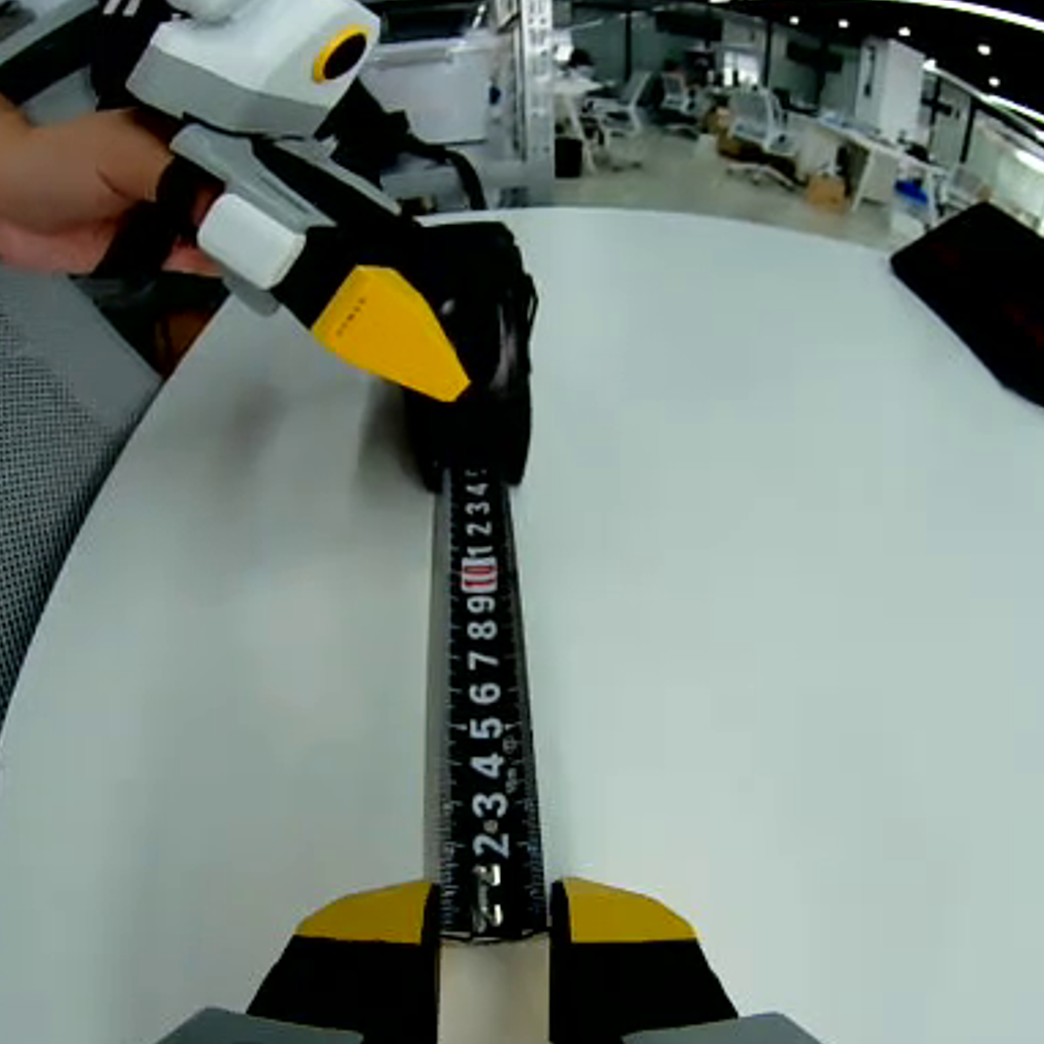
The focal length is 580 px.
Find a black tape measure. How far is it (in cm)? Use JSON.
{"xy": [493, 843], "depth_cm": 12.1}
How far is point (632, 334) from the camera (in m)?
0.284
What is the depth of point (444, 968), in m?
0.120
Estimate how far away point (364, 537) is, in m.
0.203
